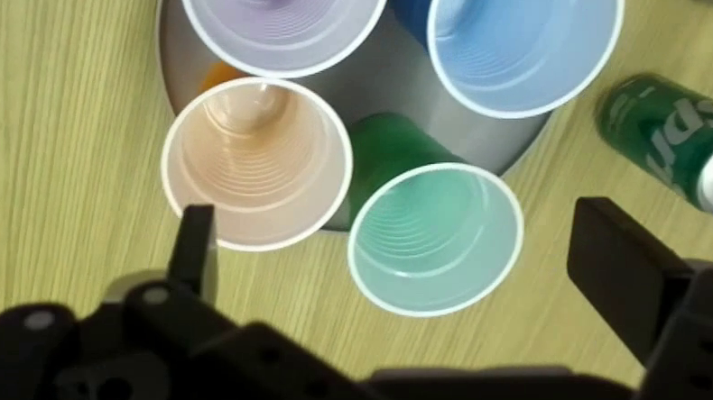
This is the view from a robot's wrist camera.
(1) With x growing to the right, is centre_x minus the blue cup @ (527,16)'s x less than zero?
Solution: Yes.
(2) Would the centre of the photo get closer to the blue cup @ (527,16) if the blue cup @ (527,16) were nudged slightly leftward?
Solution: Yes.
(3) With pixel rows counted downward from the top edge, which has the smaller row number, the orange cup @ (255,166) or the blue cup @ (527,16)?
Solution: The blue cup.
